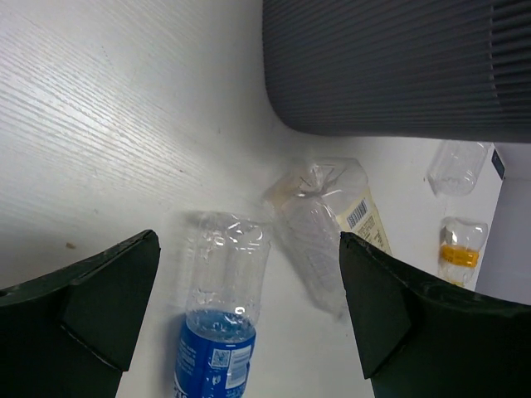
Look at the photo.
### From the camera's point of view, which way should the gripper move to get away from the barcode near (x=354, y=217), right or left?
Left

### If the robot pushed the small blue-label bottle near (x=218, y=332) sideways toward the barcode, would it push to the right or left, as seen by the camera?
Right

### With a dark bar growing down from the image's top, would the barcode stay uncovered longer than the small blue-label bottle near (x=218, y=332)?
No

